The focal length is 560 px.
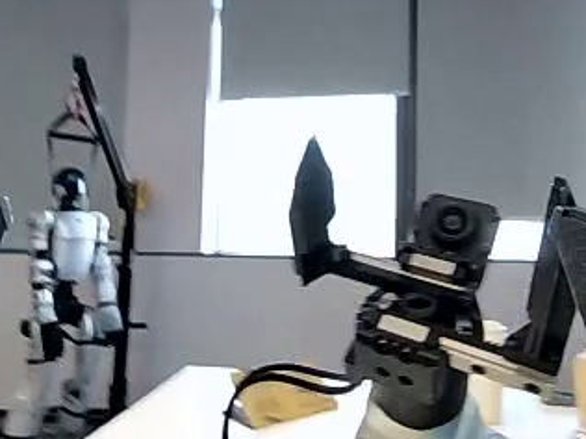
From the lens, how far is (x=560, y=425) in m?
1.108

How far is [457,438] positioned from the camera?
27.5 centimetres

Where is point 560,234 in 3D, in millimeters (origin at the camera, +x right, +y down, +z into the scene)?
(46, 2, 96)

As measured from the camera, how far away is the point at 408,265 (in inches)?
10.25

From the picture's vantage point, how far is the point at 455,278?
25.4 centimetres

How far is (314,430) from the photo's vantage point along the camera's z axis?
1.054m

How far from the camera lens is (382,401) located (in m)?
0.261

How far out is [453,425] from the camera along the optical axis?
0.270 meters

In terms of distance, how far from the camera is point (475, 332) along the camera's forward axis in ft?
0.806

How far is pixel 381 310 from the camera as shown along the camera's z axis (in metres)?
0.251
